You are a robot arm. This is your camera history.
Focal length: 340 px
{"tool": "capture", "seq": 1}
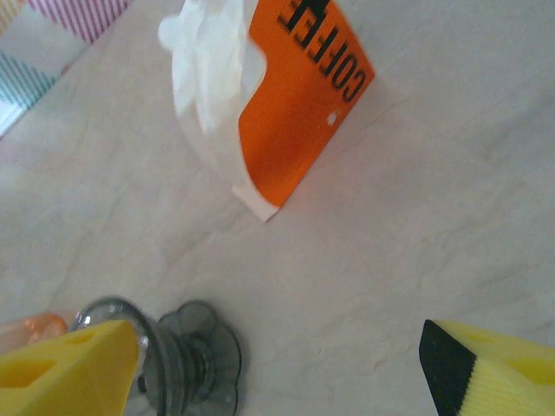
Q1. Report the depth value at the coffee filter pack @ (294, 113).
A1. Somewhere near 19.8 centimetres.

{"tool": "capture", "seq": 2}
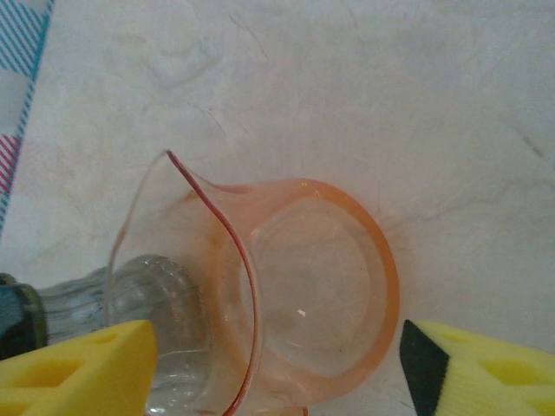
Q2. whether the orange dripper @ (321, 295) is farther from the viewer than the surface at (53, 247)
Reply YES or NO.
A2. NO.

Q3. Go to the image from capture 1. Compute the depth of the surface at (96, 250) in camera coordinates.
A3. I'd say 36.5 centimetres.

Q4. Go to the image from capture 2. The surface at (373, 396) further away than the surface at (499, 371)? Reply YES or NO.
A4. YES.

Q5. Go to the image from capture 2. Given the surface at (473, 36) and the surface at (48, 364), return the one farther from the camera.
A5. The surface at (473, 36), by depth.

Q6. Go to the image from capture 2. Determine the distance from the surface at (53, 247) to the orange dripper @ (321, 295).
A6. 31.5 centimetres

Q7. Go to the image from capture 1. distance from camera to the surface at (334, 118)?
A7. 22.7 centimetres.

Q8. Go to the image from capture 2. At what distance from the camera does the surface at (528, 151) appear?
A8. 12.7 centimetres or so.

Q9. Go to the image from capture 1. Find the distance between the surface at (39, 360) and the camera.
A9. 7.0 centimetres or so.

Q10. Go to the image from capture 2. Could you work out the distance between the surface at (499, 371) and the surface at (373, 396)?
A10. About 9.7 centimetres.

